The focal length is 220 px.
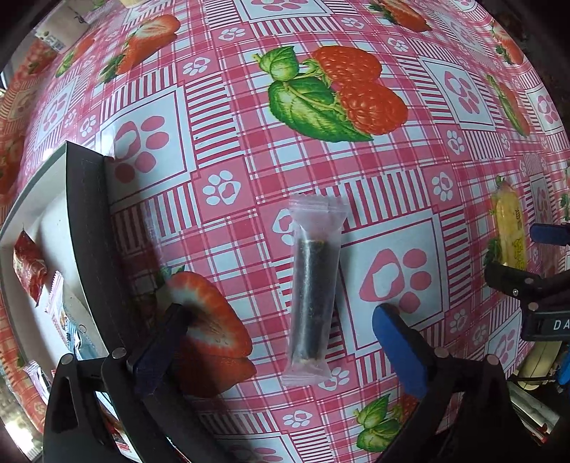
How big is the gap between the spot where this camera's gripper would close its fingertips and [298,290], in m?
0.034

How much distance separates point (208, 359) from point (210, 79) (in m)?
0.170

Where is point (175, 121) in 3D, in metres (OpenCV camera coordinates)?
(-0.062, -0.072, 0.105)

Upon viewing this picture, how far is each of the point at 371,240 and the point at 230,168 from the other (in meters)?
0.082

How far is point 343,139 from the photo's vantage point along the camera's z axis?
0.106 m

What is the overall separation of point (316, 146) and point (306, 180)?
0.064ft

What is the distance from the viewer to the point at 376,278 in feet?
0.357

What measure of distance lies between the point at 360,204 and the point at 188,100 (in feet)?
0.386

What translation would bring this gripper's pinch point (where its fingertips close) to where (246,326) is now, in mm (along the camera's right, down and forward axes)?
(-17, 10, -21)

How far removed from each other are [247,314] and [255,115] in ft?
0.352

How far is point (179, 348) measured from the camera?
0.110 meters

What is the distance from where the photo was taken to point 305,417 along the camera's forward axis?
112mm

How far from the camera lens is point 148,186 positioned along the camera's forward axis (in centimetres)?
10.7

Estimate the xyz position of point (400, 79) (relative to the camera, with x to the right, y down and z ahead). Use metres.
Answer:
(0.084, -0.112, 0.103)

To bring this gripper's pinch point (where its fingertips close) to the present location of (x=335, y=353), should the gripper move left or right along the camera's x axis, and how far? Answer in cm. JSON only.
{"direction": "right", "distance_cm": 3.2}

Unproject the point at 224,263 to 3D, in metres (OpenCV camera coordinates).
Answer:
(-0.028, 0.010, 0.109)

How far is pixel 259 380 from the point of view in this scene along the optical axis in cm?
11.1

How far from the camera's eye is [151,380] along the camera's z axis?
6.3 centimetres

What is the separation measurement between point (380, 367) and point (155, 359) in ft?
0.411

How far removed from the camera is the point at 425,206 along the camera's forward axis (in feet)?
0.351

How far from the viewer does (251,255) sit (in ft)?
0.356

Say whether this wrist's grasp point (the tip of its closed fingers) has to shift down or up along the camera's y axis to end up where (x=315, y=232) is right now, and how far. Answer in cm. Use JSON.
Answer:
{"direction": "up", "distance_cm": 3.9}
